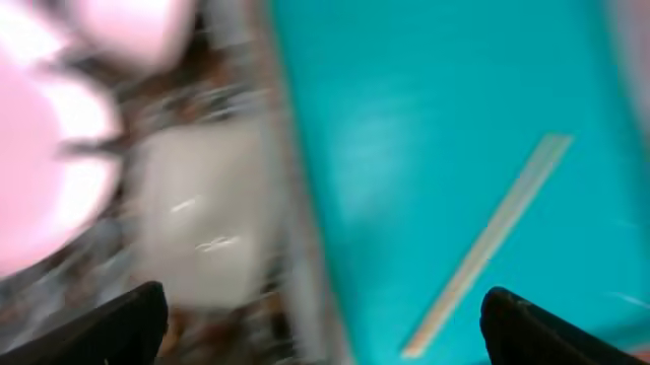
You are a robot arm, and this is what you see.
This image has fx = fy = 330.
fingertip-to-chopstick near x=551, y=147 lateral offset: right 0.205 m
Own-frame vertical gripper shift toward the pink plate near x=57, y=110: up
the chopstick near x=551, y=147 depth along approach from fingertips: 0.211 m
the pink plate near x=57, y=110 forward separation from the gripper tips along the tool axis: 0.154 m
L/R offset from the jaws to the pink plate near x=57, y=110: left 0.186 m
